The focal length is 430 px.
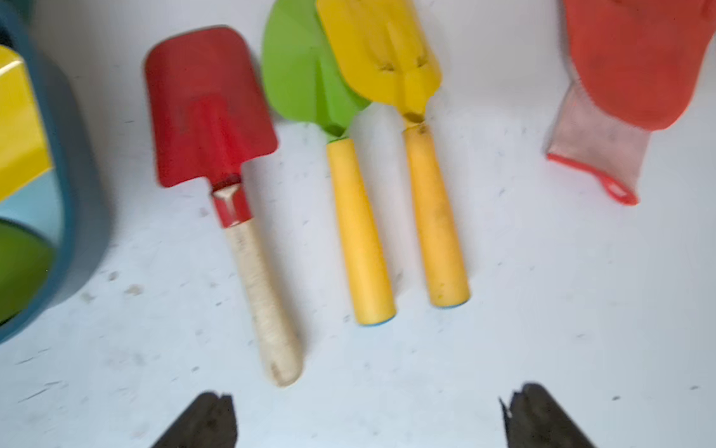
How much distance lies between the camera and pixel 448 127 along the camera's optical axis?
28.6 cm

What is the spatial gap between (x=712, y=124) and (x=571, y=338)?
7.40 inches

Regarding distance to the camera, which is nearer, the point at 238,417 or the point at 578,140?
the point at 238,417

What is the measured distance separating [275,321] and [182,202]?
0.09 m

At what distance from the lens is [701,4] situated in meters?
0.29

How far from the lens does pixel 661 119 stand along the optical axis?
292 mm

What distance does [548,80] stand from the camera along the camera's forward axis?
296mm

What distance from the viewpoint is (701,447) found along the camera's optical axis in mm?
300

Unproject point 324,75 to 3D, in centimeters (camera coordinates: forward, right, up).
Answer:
(25.9, -2.1, 8.8)

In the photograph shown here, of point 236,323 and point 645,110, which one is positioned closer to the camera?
point 236,323

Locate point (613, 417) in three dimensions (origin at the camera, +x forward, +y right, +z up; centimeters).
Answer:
(29.3, 16.8, -11.6)

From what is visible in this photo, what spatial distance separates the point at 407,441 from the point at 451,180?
0.15 m

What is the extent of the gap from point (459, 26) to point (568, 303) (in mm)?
193

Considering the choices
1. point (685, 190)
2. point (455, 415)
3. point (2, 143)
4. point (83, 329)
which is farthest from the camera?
point (685, 190)

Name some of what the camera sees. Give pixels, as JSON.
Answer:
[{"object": "storage box", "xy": [83, 197]}]

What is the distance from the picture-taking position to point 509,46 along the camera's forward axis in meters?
0.29

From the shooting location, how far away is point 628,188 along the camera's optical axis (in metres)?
0.29

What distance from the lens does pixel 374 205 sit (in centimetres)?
27.8
